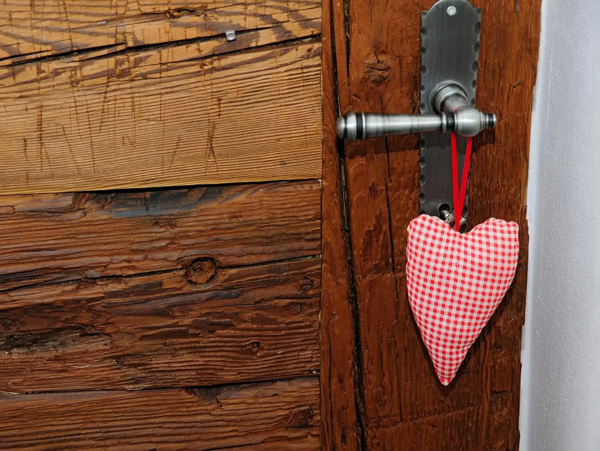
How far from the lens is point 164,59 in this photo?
0.50 m

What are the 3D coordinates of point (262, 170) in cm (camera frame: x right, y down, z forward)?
(-4, -6, 53)

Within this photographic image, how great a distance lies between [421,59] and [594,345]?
339mm

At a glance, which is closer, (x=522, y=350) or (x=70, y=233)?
(x=70, y=233)

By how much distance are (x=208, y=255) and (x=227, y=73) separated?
7.7 inches

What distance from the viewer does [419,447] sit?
64 centimetres

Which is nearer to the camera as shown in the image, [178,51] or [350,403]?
[178,51]

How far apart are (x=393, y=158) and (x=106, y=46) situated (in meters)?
0.31

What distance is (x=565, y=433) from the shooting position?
564 mm

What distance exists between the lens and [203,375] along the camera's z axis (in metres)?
0.60

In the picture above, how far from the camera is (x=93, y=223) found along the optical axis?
1.77 feet

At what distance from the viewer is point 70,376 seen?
59 centimetres

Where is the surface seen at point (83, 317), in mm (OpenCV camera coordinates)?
(-246, 104, 569)

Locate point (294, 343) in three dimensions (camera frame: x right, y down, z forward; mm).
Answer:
(-6, 141, 598)

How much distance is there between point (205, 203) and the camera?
0.54m

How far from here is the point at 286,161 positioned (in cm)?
53

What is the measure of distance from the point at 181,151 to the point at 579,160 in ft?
1.31

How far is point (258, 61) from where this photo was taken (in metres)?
0.50

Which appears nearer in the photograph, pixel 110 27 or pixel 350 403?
pixel 110 27

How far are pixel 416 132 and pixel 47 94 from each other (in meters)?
0.37

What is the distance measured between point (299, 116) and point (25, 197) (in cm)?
30
